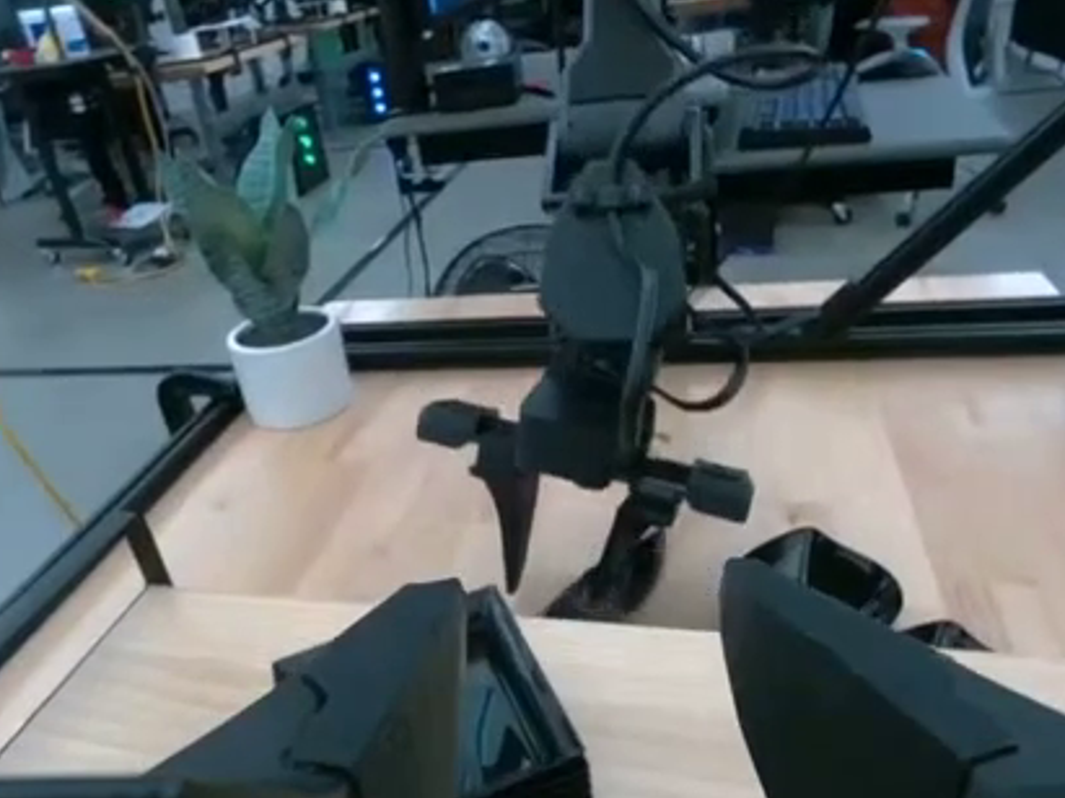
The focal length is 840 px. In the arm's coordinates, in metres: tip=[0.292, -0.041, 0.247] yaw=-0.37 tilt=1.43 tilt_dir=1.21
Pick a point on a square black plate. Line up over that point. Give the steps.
Square black plate: at (506, 724)
Spot straight below the gripper: below the picture
Gap right in the picture ≈ -0.017 m
Gap up in the picture ≈ 0.057 m
Picture right, in the arm's axes = (cos(yaw), sin(yaw)) = (cos(-0.37), sin(-0.37)) = (0.932, -0.362)
Picture up, in the arm's axes = (-sin(yaw), cos(yaw)) = (0.362, 0.932)
Move = gap right × picture right + gap up × picture up = -0.017 × (0.932, -0.362) + 0.057 × (0.362, 0.932) = (0.005, 0.059) m
Target = tip + move = (0.292, -0.041) + (0.005, 0.059) = (0.297, 0.018) m
Distance to move = √(0.005² + 0.059²) = 0.059 m
Lined up already (within 0.02 m)? 0.059 ≥ 0.02, so no
